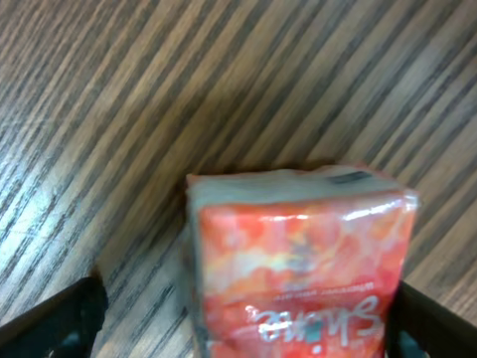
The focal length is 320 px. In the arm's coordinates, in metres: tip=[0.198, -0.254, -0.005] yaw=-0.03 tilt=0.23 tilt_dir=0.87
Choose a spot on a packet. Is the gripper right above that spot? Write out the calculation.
Packet: at (297, 250)
Where the gripper would land: (237, 293)
Error right in the picture ≈ 0.011 m
Error up in the picture ≈ 0.023 m
Picture right, in the arm's axes = (cos(yaw), sin(yaw)) = (cos(-0.03), sin(-0.03)) = (1.000, -0.030)
Picture up, in the arm's axes = (-sin(yaw), cos(yaw)) = (0.030, 1.000)
Move = error right × picture right + error up × picture up = 0.011 × (1.000, -0.030) + 0.023 × (0.030, 1.000) = (0.012, 0.023) m
New position = tip + move = (0.198, -0.254) + (0.012, 0.023) = (0.210, -0.231) m
Distance to move = √(0.012² + 0.023²) = 0.026 m
Lined up (within 0.02 m)? 0.026 ≥ 0.02, so no
